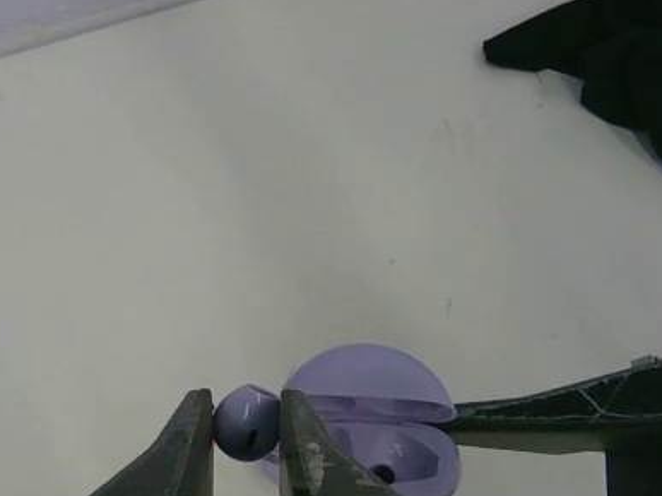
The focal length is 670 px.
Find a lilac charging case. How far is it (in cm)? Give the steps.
Location: (377, 397)
Edges: (327, 351), (458, 482)
Apparent size = √((458 - 327)² + (482 - 351)²) = 185 px
Actual size ≈ 4.7 cm
Depth = focal length × actual size / apparent size = 670 × 4.7 / 185 = 17.0 cm
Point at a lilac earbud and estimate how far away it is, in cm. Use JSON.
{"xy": [248, 414], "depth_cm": 13.9}
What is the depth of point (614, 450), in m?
0.20
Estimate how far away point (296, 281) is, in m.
0.54
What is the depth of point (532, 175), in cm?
58.3
